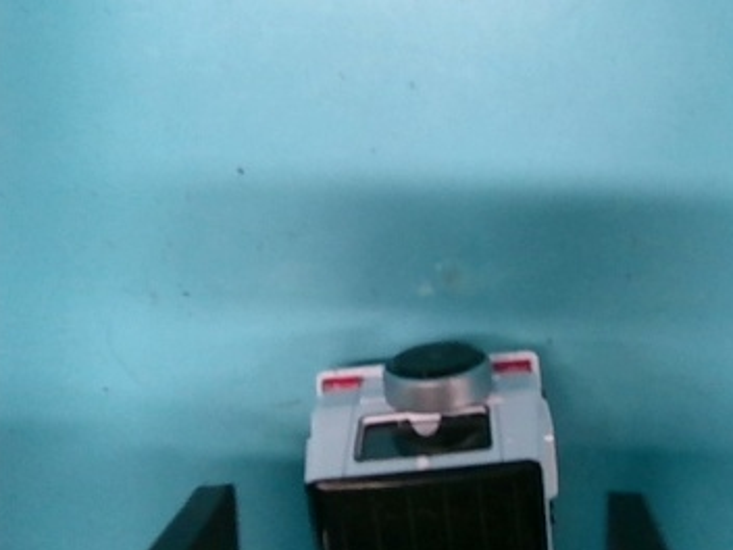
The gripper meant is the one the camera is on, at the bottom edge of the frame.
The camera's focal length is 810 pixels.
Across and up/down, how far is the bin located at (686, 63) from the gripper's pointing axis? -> right: 5.8 cm; up: 9.5 cm
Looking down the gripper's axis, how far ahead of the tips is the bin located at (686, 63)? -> 3.0 cm
